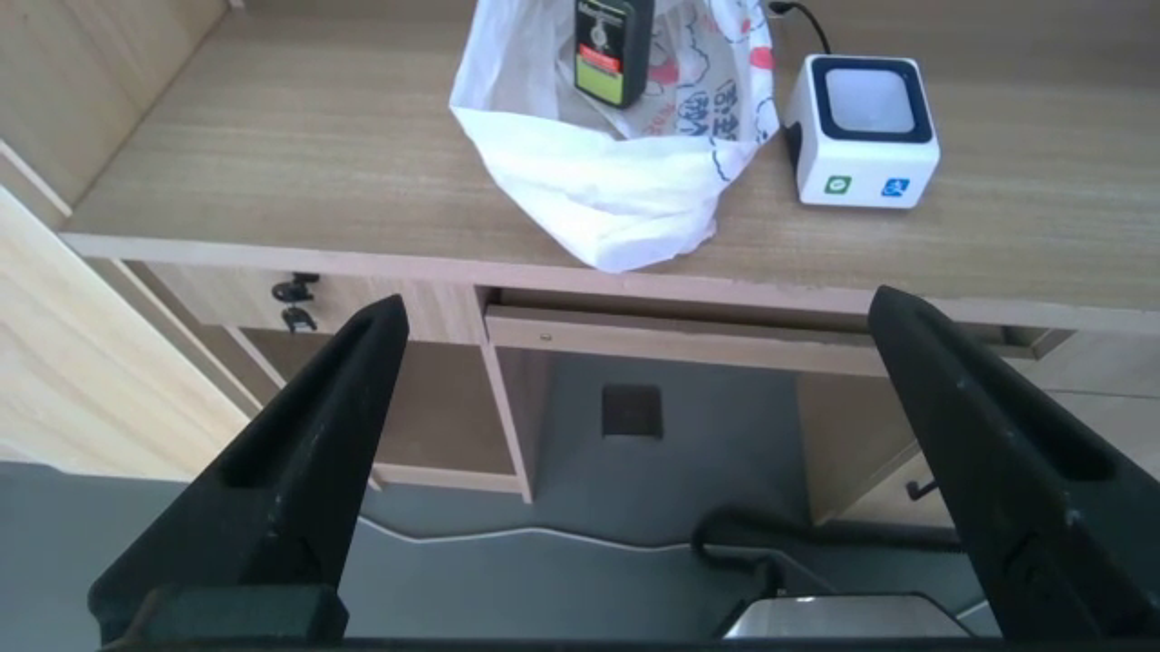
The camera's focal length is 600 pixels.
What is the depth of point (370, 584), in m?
1.004
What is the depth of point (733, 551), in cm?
103.5
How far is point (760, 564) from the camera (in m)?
1.022
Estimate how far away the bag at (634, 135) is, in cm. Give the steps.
True size ≈ 22.1 cm
Opposite edges: (468, 135), (773, 135)
Apparent size = 773 − 468 = 305 px
Depth = focal length × true size / apparent size = 600 × 22.1 / 305 = 43.5 cm
